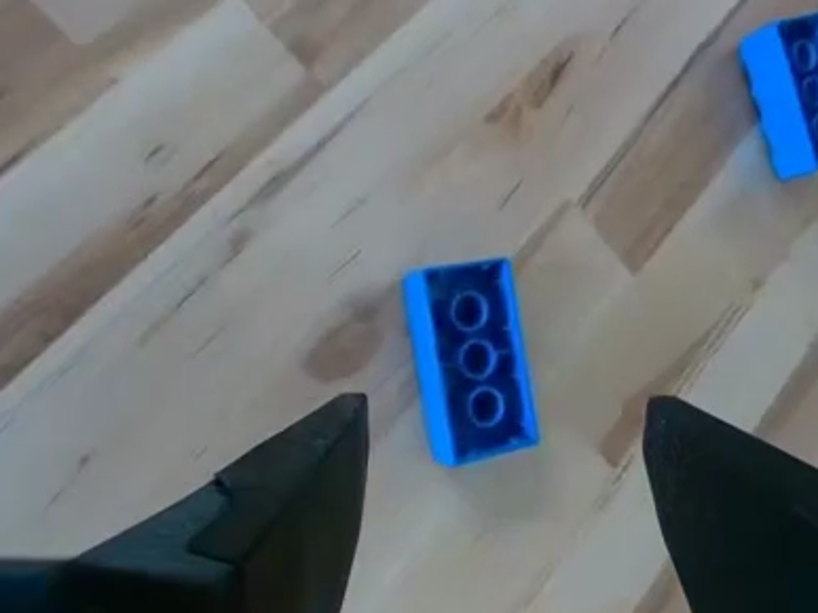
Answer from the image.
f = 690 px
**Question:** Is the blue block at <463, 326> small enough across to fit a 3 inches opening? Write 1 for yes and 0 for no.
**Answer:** 1

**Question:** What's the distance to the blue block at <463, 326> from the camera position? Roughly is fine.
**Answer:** Maybe 9 inches.

